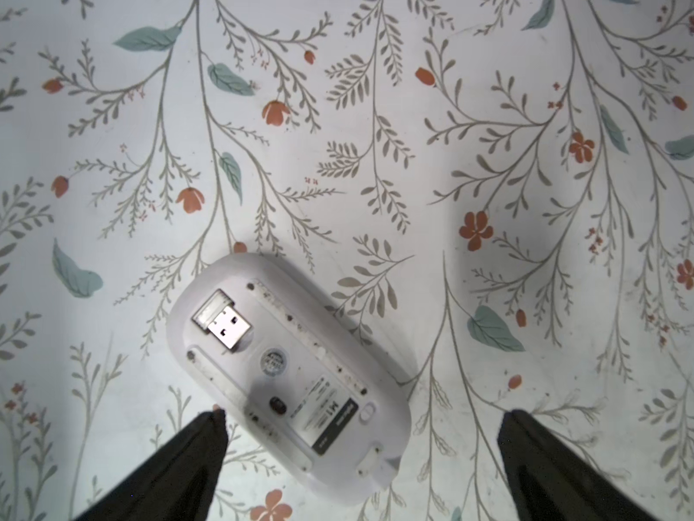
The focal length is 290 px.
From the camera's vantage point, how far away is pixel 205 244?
14.2 cm

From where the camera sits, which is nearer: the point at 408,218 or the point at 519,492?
the point at 519,492

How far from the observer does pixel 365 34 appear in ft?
0.499

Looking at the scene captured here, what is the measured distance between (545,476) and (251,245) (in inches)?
5.24

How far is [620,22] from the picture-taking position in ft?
0.529

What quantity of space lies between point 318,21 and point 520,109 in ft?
0.381

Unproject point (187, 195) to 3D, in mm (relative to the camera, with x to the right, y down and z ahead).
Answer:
(-76, -29, 143)

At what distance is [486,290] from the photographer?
149mm

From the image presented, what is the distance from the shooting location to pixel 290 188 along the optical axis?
14.6 centimetres

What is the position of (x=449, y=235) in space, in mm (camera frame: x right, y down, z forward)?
(53, -12, 149)

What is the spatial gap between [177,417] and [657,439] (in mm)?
249

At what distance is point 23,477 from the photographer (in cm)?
13.2

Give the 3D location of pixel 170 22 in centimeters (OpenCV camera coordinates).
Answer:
(-8.6, -10.9, 14.6)

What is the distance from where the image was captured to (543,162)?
0.508ft

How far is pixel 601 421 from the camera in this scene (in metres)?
0.150

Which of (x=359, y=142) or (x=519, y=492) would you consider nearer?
(x=519, y=492)

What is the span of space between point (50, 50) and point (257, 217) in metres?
0.119

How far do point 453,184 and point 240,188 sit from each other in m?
0.108

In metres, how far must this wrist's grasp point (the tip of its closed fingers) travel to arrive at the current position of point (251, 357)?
0.050

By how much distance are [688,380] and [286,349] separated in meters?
0.218

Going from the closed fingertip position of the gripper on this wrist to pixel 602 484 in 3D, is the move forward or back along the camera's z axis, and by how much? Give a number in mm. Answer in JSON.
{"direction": "back", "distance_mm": 33}

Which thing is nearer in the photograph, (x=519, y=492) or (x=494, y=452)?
(x=519, y=492)

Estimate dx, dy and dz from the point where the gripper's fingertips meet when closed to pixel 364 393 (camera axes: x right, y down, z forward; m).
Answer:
(0.003, 0.000, 0.023)

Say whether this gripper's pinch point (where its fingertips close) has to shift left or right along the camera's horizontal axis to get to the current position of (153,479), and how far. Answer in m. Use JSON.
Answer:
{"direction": "left", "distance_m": 0.048}

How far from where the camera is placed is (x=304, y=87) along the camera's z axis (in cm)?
14.9
